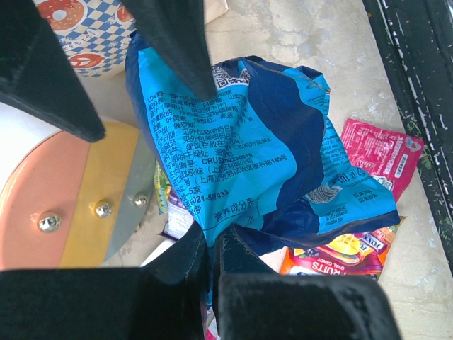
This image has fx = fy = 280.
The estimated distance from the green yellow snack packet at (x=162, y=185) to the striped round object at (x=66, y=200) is 15.6cm.
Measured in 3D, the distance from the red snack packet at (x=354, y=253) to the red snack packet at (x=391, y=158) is 13.4cm.
